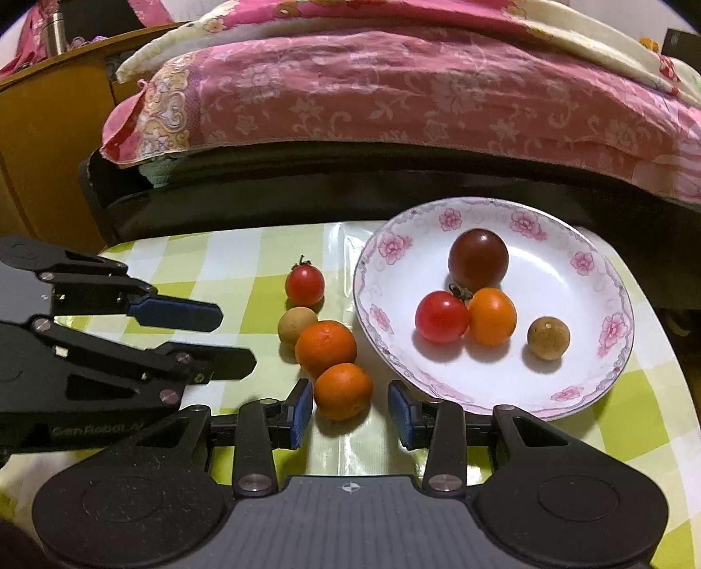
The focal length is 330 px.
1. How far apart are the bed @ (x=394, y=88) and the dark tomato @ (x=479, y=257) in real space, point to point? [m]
0.149 m
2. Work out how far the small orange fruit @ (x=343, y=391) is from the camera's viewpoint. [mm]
154 mm
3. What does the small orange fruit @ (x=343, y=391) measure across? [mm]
31 mm
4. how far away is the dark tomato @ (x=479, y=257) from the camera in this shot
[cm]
19.0 cm
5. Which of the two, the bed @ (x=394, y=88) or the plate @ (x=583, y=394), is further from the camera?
the bed
